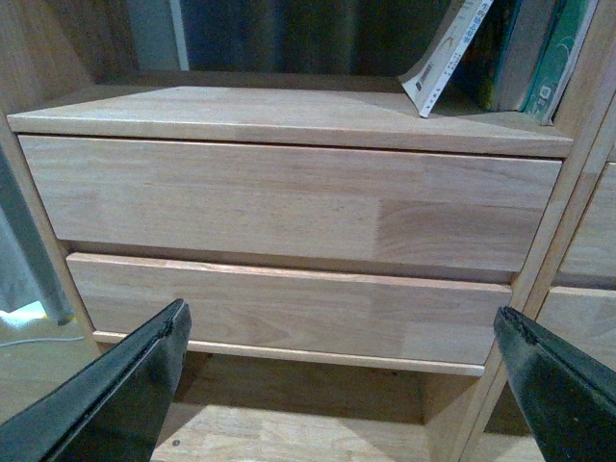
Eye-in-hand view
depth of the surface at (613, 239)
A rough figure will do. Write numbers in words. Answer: Thirty-nine centimetres.
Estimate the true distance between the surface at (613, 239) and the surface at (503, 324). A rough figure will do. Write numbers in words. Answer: Thirty-nine centimetres.
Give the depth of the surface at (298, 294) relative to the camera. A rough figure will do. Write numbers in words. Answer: Forty-seven centimetres.
